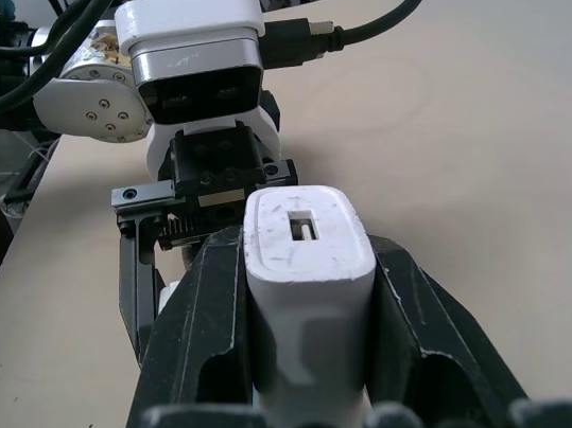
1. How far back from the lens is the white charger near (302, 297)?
Roughly 6.7 centimetres.
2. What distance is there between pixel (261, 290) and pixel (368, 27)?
Roughly 13.3 centimetres.
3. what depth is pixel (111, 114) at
Roughly 23.4 centimetres.
